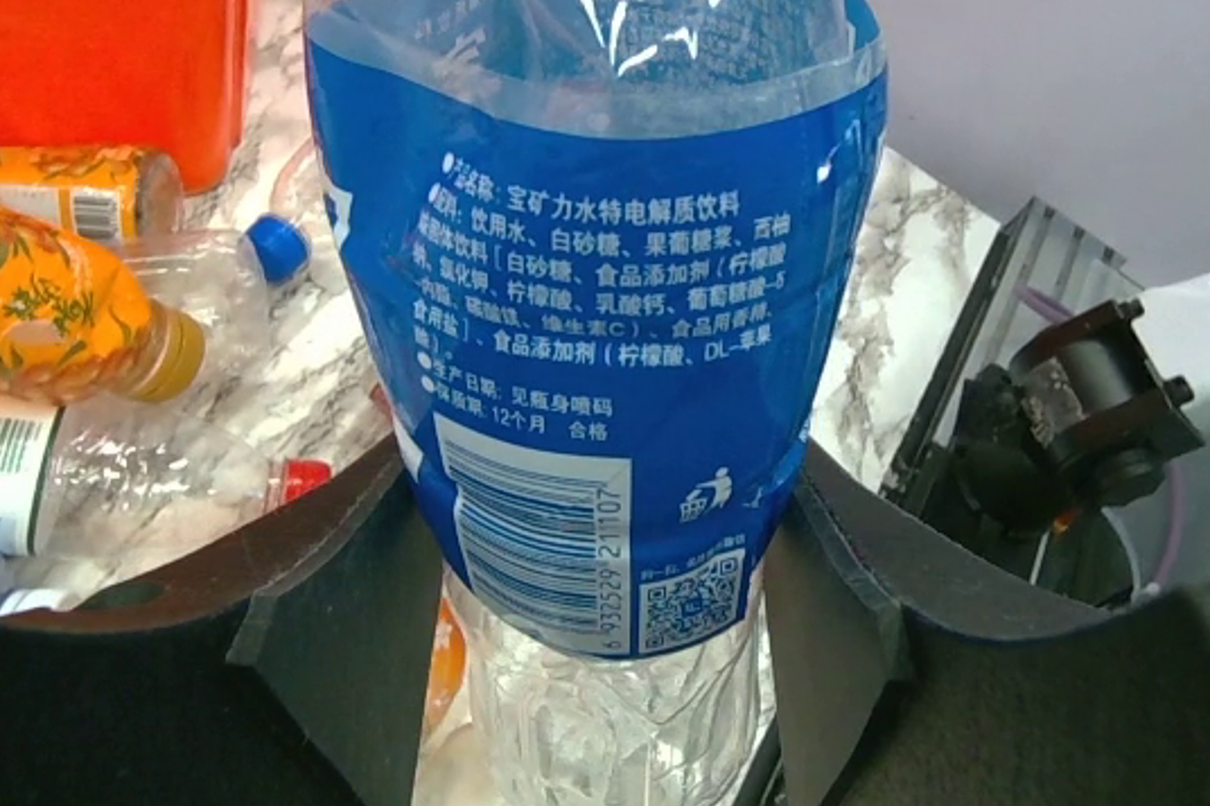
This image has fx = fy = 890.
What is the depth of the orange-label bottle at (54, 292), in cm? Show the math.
Physical size ≈ 5.8 cm
Edges: (35, 397), (66, 233)
Apparent size = √((66 − 35)² + (397 − 233)²) = 167 px
Depth = focal length × physical size / apparent size = 890 × 5.8 / 167 = 30.9 cm
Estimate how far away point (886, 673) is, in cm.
6.8
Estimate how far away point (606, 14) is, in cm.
7.1
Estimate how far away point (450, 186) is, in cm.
7.4
